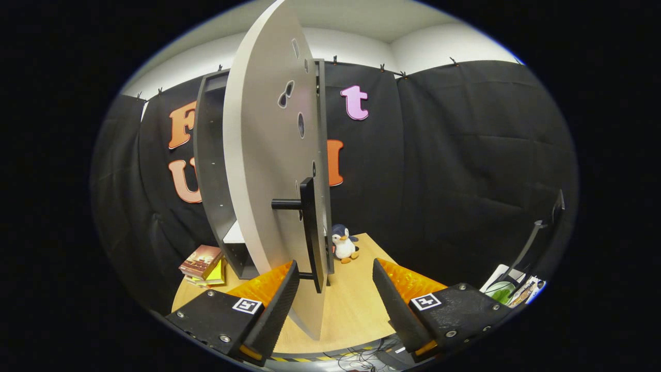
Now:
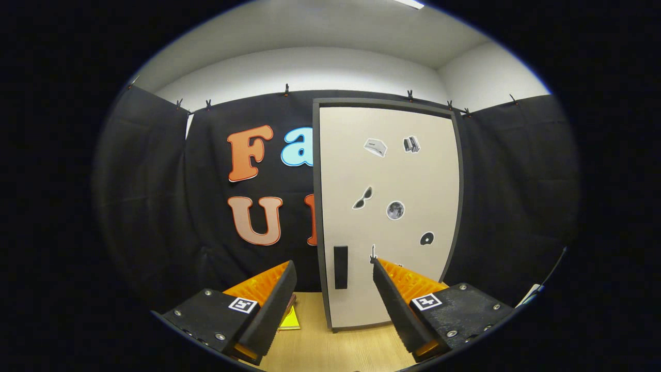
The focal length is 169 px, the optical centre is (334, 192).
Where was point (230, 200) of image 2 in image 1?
[170, 165]
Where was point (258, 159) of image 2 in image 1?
[190, 127]
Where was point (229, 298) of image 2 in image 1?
on the gripper
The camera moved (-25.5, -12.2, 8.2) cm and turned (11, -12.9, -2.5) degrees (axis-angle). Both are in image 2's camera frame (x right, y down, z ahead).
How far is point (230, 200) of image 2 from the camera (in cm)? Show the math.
In image 1: (170, 165)
Lens distortion: too large to triangulate
Depth by eye ≈ 74.8 cm
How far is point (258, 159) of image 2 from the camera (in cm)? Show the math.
In image 1: (190, 127)
Lens distortion: too large to triangulate
Depth by eye ≈ 75.1 cm
